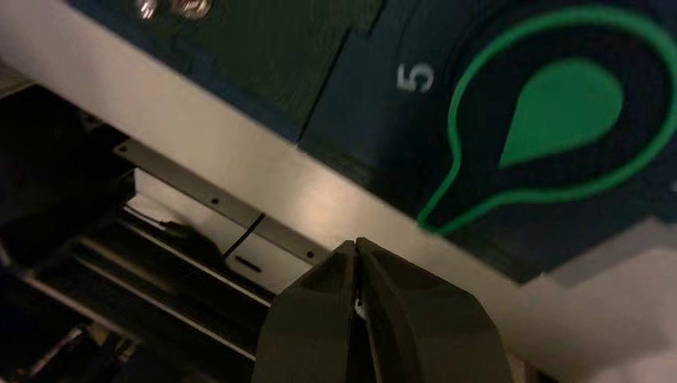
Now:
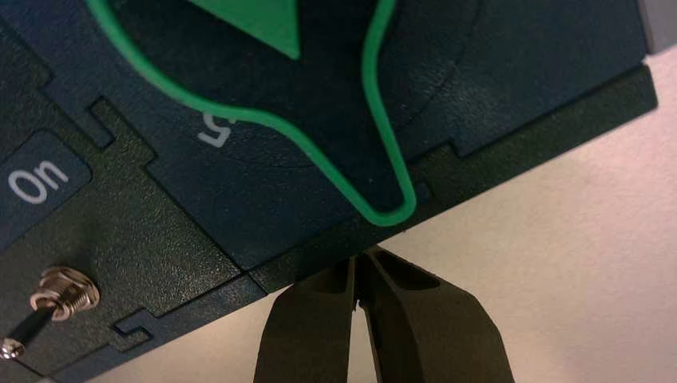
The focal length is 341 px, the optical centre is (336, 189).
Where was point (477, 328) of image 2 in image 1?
on the gripper
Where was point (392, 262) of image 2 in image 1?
on the gripper
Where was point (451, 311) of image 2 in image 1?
on the gripper
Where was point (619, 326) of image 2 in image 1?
out of view
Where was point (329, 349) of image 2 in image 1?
on the gripper
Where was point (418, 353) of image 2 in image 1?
on the gripper
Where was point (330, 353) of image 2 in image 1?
on the gripper
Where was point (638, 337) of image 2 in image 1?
out of view
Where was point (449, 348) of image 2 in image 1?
on the gripper
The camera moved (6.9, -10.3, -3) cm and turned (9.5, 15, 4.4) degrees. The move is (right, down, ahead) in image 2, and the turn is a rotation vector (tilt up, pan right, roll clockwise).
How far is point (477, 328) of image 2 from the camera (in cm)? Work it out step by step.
In image 1: it moves with the camera, so can't triangulate
Depth ≈ 7.2 cm
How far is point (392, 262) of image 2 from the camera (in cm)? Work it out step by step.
In image 1: it moves with the camera, so can't triangulate
Depth ≈ 10.8 cm
